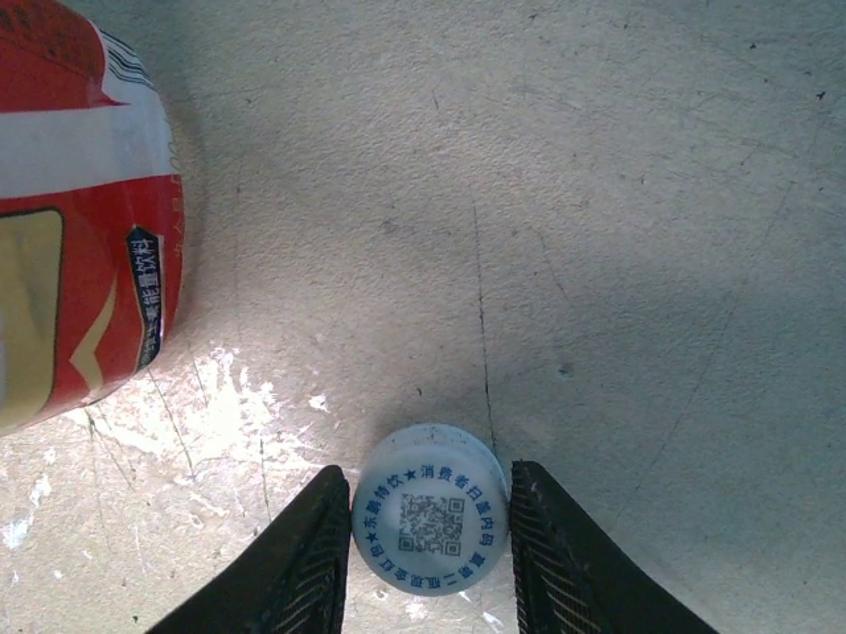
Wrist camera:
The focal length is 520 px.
- the white cap - width (inches): 1.1
- the white cap z distance from camera (inches): 3.6
